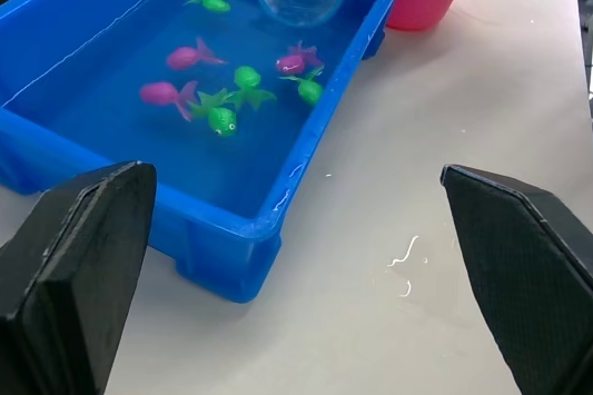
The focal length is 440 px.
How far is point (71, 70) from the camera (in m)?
0.292
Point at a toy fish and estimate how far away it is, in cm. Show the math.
Location: (248, 80)
Edges: (235, 77), (258, 108)
Size in the image = √((258 - 235)² + (108 - 77)²) = 39 px
Real size ≈ 2.6 cm
Depth = focal length · real size / size in the image = 440 · 2.6 / 39 = 29.3 cm
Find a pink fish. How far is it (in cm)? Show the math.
Location: (161, 92)
Edges: (144, 101), (196, 101)
Size in the image = 196 - 144 = 52 px
Real size ≈ 3.3 cm
Depth = focal length · real size / size in the image = 440 · 3.3 / 52 = 27.9 cm
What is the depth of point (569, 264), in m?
0.061
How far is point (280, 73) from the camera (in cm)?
32.0
